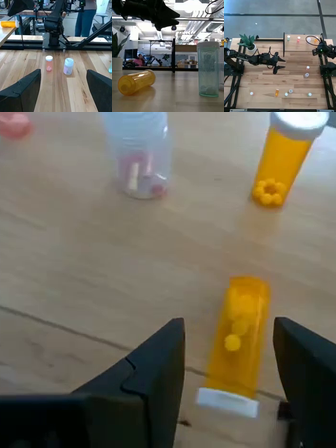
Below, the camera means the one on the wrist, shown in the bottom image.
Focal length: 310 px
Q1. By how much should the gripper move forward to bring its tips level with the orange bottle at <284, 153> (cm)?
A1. 7.0

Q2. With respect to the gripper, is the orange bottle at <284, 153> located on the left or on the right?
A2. right

